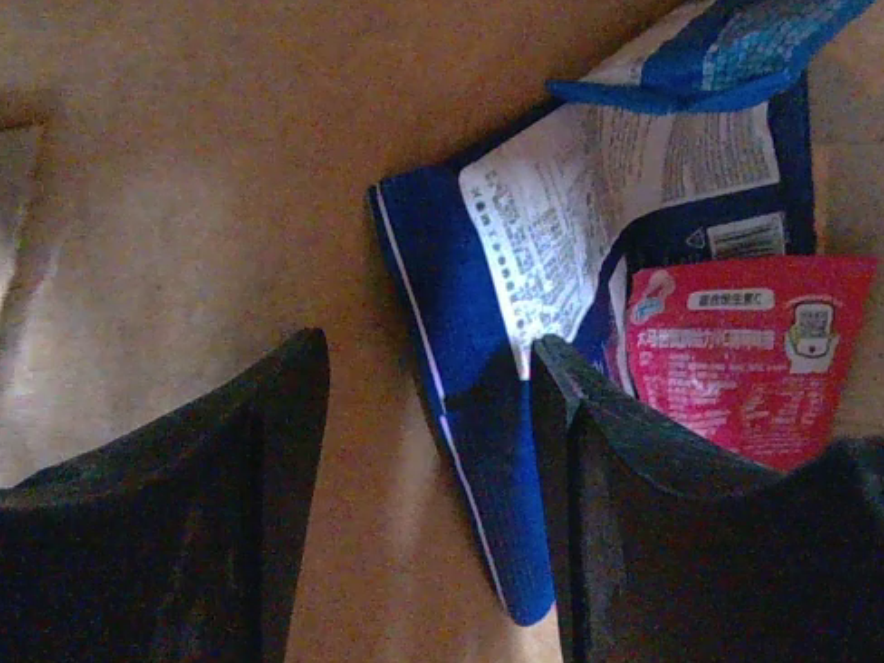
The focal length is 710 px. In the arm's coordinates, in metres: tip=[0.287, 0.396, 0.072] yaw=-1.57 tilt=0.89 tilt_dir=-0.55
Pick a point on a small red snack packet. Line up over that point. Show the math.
Small red snack packet: pixel (741, 345)
Going straight down, the gripper lands at: (423, 332)
Error right in the image ≈ 0.146 m
Error up in the image ≈ -0.031 m
Image right, in the arm's axes = (cos(yaw), sin(yaw)) = (cos(-1.57), sin(-1.57)) = (0.001, -1.000)
Image up, in the arm's axes = (-sin(yaw), cos(yaw)) = (1.000, 0.001)
Move = error right × image right + error up × image up = 0.146 × (0.001, -1.000) + (-0.031) × (1.000, 0.001) = (-0.031, -0.146) m
Target = tip + move = (0.287, 0.396) + (-0.031, -0.146) = (0.256, 0.250) m
Length of the move = √((-0.031)² + (-0.146)²) = 0.149 m
Already lined up (within 0.02 m)? 0.149 ≥ 0.02, so no
